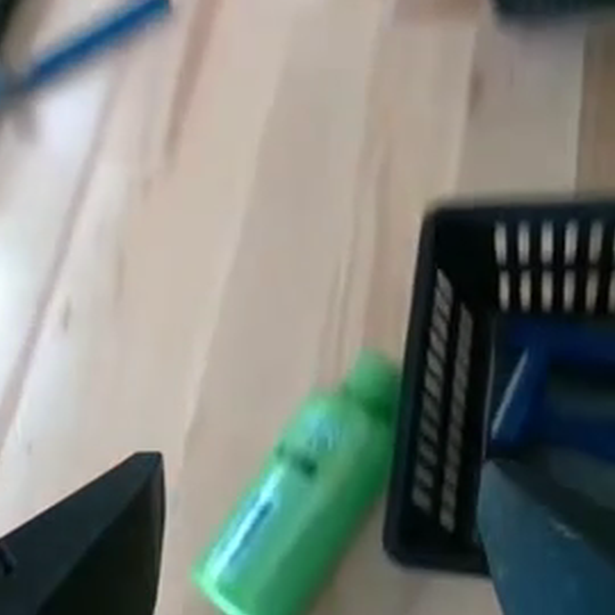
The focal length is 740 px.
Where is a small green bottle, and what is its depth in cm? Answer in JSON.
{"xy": [294, 522], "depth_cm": 23.6}
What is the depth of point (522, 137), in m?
0.290
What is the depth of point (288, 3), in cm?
36.7
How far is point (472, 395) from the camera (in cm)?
24.5
